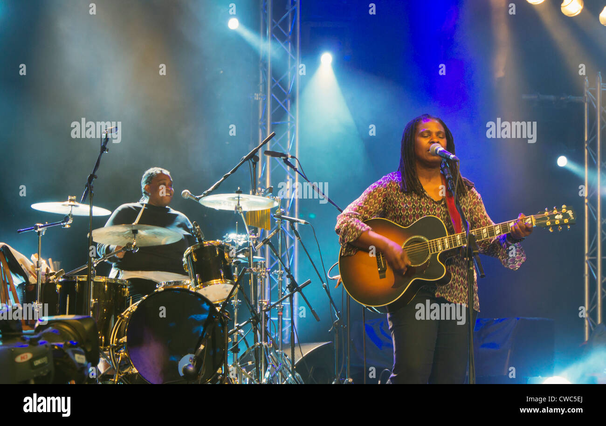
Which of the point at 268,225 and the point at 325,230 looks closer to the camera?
the point at 268,225

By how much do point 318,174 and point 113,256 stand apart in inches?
166

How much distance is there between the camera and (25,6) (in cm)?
739

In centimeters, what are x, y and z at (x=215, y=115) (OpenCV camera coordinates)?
(-144, -160, 834)

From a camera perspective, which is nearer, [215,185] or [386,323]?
[215,185]

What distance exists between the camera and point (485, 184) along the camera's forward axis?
8523mm

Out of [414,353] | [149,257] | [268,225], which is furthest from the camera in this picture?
[268,225]

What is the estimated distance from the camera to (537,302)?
27.2 ft

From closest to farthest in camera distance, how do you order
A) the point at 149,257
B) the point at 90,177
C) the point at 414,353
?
the point at 414,353, the point at 90,177, the point at 149,257

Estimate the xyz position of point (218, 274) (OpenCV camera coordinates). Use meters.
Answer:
(-0.81, 0.60, 4.89)

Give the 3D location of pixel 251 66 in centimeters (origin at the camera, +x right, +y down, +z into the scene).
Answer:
(-86, -244, 844)

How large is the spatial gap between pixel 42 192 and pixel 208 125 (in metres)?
2.67

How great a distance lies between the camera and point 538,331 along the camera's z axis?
6652mm

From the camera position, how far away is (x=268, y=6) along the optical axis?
750 cm

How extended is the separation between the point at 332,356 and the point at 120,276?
8.83 feet

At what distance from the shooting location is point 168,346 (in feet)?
14.6

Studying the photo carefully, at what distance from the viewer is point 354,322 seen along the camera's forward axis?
7.20 metres

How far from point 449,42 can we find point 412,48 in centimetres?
62

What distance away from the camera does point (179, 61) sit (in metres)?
8.21

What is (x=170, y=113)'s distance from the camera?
8117 mm

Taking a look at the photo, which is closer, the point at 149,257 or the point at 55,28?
the point at 149,257

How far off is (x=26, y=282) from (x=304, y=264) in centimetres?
451

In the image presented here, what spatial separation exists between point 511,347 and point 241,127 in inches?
205
